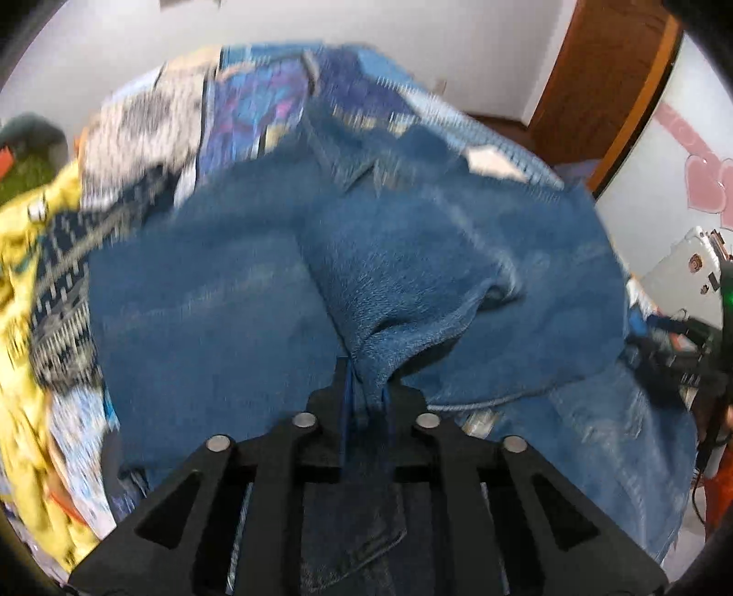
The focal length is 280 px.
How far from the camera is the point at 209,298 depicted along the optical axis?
16.2 cm

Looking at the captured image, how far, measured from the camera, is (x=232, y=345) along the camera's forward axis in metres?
0.147

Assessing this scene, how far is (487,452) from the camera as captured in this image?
67mm

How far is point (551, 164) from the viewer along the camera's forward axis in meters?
1.446

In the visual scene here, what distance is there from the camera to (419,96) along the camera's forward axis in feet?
1.608

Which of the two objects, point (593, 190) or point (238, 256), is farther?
point (593, 190)

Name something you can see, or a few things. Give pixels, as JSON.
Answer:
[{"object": "bed", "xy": [151, 119]}]

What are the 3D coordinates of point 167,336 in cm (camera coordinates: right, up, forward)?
(-12.9, -2.6, 14.7)

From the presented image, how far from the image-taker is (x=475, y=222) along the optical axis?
22.8cm

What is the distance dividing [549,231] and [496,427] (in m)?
0.196

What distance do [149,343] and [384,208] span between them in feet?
0.617

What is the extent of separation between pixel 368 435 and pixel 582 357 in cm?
17.1

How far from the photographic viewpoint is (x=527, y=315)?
17.3 centimetres

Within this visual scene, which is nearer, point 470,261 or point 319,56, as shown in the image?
point 470,261

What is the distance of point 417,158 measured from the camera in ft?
0.850

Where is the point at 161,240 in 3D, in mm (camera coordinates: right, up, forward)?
(-164, 44, 176)

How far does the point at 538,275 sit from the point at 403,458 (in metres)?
0.189

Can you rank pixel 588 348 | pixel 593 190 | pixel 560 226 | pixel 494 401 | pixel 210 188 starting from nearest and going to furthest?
pixel 494 401
pixel 588 348
pixel 210 188
pixel 560 226
pixel 593 190
